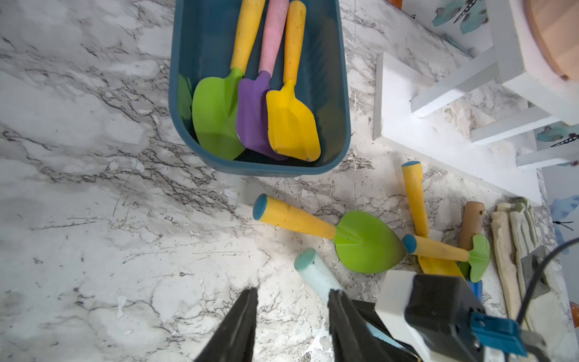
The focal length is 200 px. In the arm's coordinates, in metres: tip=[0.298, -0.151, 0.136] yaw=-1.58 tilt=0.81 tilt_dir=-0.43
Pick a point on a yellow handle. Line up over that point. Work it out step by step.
Yellow handle: pixel (298, 220)
Going straight down, the gripper lands at: (243, 267)
Offset right in the image ≈ 0.050 m
Offset up in the image ≈ 0.044 m
Image right, in the arm's axes = (cos(yaw), sin(yaw)) = (cos(-1.58), sin(-1.58)) = (-0.009, -1.000)
Image up, in the arm's axes = (-sin(yaw), cos(yaw)) = (1.000, -0.009)
Move = offset right · image right + offset up · image up = 0.050 · (-0.009, -1.000) + 0.044 · (1.000, -0.009) = (0.044, -0.050) m
Target = tip + move = (0.298, -0.151) + (0.044, -0.050) = (0.342, -0.201) m
Distance to move = √(0.044² + (-0.050)²) = 0.067 m
Already lined up (within 0.02 m)? 0.067 ≥ 0.02, so no
